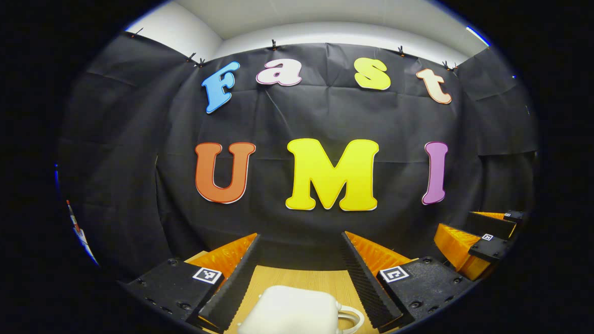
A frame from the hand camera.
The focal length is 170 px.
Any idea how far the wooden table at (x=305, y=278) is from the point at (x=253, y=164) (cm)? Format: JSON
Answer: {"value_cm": 54.4}
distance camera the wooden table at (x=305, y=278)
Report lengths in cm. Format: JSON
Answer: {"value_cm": 48.4}
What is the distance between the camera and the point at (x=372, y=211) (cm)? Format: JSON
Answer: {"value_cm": 50.3}
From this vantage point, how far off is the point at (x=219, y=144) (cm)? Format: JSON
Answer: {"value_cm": 62.6}
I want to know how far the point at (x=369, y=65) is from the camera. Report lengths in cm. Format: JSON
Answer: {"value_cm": 56.4}
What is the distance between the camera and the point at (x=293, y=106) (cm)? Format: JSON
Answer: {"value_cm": 59.8}
